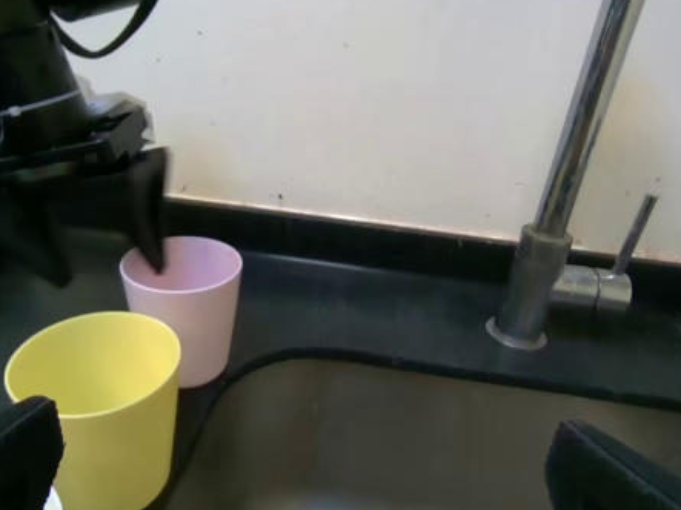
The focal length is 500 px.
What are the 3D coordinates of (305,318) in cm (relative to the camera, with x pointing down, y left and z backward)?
(4.9, 2.8, -38.3)

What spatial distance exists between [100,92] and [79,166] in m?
0.21

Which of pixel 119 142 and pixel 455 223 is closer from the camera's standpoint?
pixel 119 142

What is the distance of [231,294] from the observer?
0.967ft

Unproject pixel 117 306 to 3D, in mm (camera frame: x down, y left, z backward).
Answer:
(40, 172, -376)

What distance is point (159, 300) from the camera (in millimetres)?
270

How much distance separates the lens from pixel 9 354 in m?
0.32

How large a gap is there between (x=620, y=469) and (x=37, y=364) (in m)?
0.23

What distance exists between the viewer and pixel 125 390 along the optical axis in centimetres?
25.2

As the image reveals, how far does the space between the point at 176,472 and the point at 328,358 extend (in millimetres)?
132

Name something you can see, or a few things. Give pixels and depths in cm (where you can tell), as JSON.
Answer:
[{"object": "faucet", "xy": [575, 163], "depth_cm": 34.1}, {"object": "yellow cup", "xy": [99, 401]}, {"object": "pink cup", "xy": [191, 301], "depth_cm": 27.4}]

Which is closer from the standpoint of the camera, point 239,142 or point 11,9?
point 11,9

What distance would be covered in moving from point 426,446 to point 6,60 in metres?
0.35

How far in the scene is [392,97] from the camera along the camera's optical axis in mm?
419

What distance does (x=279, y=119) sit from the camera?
1.419ft

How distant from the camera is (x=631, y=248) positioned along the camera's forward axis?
36.5cm

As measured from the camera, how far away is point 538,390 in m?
0.35

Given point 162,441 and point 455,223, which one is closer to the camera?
point 162,441
